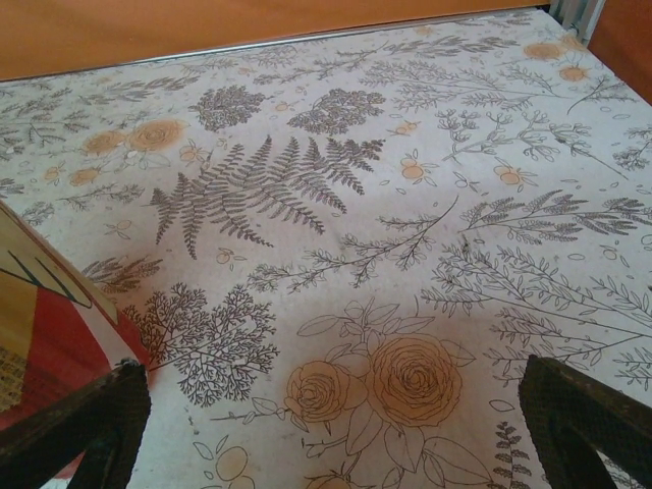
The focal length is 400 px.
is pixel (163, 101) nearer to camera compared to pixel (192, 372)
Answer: no
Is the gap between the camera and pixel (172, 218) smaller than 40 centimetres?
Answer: yes
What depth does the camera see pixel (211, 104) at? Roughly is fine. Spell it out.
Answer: thirty-two centimetres
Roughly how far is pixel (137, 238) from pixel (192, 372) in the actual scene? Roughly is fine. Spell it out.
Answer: ten centimetres
